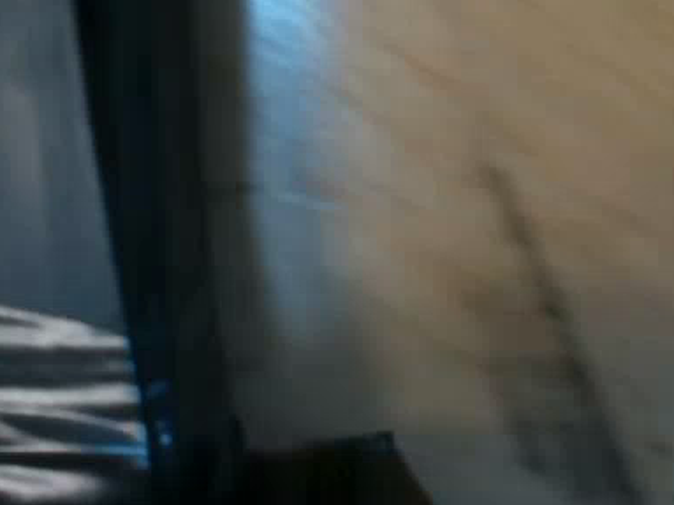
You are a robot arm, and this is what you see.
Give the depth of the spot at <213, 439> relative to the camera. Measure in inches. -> 3.8 inches.
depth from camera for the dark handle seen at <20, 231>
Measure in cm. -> 8.2 centimeters.
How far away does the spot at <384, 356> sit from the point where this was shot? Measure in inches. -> 4.3 inches.
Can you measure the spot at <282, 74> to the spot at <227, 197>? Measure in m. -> 0.013 meters.
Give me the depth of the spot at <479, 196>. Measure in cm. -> 10.3 centimeters.
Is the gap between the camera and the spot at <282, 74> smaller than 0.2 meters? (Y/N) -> Y.
